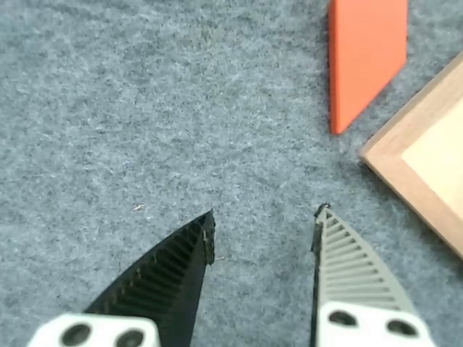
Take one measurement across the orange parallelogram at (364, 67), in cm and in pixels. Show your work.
Physical span ≈ 2.5 cm
Opposite edges: (329, 67), (402, 67)
Span in the image = 402 − 329 = 73 px
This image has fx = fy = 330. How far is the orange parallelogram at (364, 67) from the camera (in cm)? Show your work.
Depth = focal length × physical span ÷ span in the image = 330 × 2.5 ÷ 73 = 11.3 cm
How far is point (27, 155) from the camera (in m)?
0.138
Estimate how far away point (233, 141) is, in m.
0.133
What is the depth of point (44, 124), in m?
0.136
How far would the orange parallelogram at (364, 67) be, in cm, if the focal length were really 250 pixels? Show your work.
Depth = focal length × physical span ÷ span in the image = 250 × 2.5 ÷ 73 = 8.6 cm
